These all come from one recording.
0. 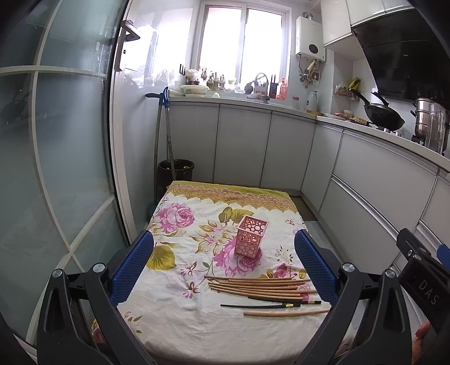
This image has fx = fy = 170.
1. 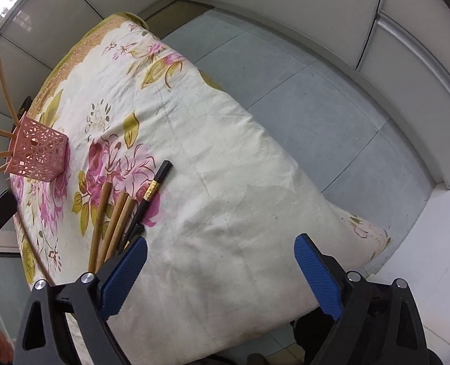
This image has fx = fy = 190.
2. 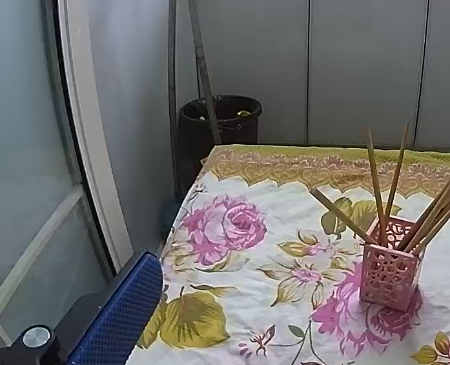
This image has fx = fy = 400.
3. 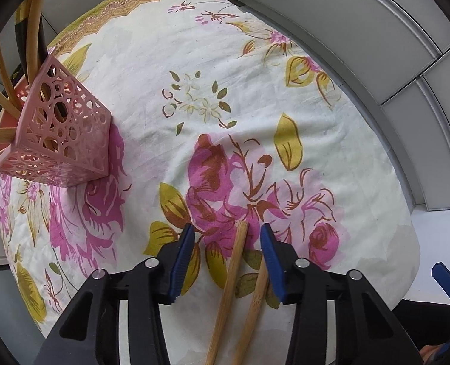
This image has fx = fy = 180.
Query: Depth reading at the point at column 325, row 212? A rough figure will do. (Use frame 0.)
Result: About 107 centimeters
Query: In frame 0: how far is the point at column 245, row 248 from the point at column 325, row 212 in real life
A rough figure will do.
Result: About 88 centimeters
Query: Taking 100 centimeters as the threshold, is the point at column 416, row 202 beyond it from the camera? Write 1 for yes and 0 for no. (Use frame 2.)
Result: 0
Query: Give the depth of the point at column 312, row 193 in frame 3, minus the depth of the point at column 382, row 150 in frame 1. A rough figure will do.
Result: -26 centimeters
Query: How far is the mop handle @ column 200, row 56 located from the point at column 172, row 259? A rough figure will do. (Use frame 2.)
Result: About 54 centimeters
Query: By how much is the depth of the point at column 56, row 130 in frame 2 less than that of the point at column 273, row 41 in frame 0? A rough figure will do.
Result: 97 centimeters
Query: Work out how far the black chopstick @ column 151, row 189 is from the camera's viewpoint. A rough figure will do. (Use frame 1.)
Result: About 17 centimeters
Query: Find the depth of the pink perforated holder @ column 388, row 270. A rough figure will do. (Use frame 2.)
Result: About 45 centimeters
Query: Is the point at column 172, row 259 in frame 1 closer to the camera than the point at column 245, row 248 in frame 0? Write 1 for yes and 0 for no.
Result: 1
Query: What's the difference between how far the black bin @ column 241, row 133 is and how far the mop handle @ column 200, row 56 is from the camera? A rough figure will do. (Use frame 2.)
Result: About 23 centimeters
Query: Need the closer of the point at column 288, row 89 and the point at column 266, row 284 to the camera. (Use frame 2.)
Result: The point at column 266, row 284
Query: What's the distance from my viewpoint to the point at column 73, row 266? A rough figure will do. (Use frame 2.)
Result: About 55 centimeters
